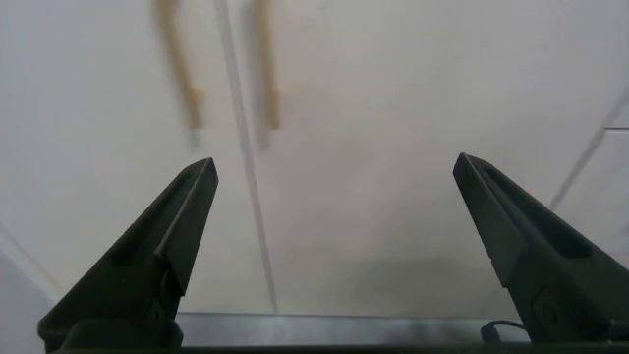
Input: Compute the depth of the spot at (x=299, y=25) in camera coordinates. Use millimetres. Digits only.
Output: 262
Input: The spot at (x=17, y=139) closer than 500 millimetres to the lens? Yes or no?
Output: yes
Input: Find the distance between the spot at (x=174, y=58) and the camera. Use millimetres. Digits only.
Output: 282
